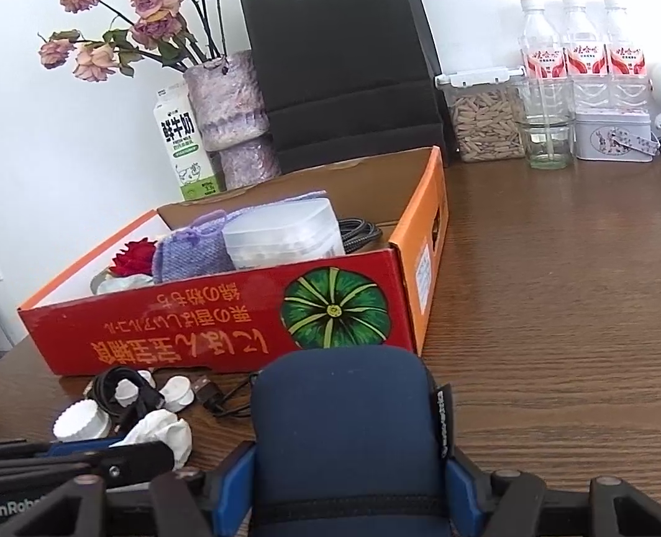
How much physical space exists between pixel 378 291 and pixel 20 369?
0.409 meters

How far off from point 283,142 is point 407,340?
518 mm

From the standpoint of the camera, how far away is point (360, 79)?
60.0cm

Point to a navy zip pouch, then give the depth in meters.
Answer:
(347,440), 0.111 meters

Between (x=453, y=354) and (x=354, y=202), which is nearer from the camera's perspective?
(x=453, y=354)

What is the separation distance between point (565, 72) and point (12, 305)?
70.66 inches

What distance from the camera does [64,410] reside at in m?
0.303

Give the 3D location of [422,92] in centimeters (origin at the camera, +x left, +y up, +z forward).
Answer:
(-11.7, 23.6, 57.2)

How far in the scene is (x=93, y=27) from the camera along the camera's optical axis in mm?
809

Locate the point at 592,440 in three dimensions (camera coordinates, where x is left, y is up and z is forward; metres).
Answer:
(-0.110, -0.068, 0.161)

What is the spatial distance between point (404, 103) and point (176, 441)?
52.1cm

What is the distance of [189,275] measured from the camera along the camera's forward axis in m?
0.264

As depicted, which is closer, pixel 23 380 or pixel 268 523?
pixel 268 523

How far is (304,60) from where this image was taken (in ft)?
2.024

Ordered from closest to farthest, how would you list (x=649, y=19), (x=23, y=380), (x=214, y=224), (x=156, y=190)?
(x=214, y=224)
(x=23, y=380)
(x=649, y=19)
(x=156, y=190)

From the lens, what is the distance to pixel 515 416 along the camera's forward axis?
0.187 m

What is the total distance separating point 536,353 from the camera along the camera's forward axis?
0.729ft

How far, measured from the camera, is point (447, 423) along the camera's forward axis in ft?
0.386
